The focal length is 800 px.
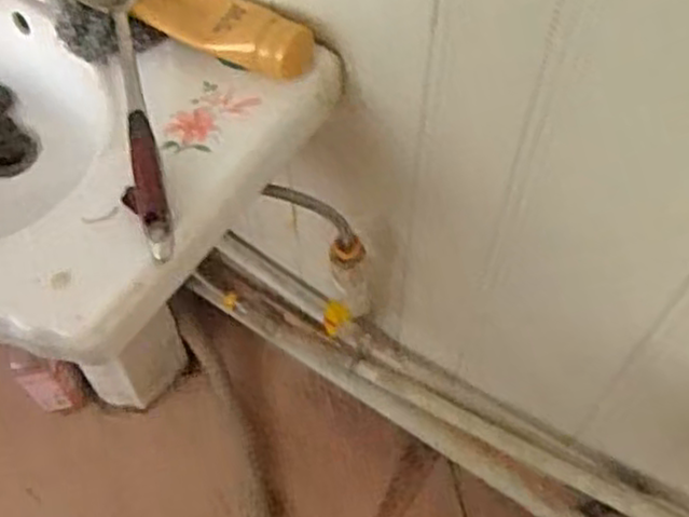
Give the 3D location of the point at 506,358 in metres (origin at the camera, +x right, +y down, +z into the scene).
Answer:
(0.189, 0.117, 0.974)

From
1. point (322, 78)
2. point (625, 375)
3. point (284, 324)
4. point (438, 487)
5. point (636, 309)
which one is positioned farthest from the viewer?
point (438, 487)

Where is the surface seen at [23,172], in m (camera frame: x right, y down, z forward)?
(-0.335, -0.089, 0.808)

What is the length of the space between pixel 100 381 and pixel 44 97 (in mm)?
547

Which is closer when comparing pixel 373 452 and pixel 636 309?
pixel 636 309

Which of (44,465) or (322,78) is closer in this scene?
(322,78)

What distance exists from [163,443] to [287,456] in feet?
0.644

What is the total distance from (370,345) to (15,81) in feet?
1.764

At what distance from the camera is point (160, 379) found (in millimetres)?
1285

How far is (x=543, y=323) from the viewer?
877 millimetres

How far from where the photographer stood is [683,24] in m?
0.477

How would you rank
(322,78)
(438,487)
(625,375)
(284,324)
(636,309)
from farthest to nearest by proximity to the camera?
(438,487), (284,324), (625,375), (636,309), (322,78)

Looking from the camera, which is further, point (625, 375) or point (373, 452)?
point (373, 452)

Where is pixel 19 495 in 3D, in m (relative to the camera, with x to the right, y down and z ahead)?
(-0.504, 0.369, 1.232)

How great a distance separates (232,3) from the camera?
0.674 m

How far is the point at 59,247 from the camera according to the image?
58.9cm

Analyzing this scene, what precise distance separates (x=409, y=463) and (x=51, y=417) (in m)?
0.569

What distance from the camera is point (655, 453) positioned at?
0.910m

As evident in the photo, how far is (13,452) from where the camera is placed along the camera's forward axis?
1.256 meters

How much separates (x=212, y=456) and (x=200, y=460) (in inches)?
0.83

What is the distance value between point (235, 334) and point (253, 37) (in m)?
0.677

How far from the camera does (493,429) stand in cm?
99.1

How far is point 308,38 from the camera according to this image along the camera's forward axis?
25.22 inches
